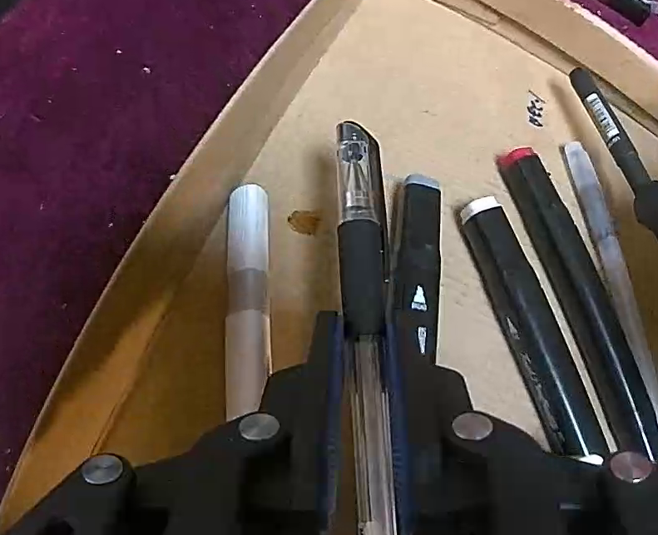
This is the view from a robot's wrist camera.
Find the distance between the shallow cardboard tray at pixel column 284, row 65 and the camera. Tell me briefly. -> Roughly 6.3in.
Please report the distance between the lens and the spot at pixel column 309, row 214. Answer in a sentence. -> The depth is 6.8in.
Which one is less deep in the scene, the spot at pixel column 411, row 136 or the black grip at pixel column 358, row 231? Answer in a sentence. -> It looks like the black grip at pixel column 358, row 231 is nearer.
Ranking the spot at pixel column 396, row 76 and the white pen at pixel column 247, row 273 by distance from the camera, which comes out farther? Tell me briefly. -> the spot at pixel column 396, row 76
